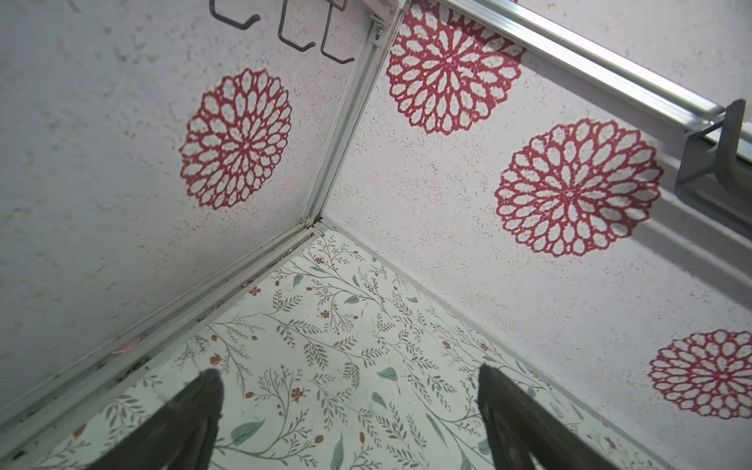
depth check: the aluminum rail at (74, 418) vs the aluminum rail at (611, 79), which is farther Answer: aluminum rail at (611, 79)
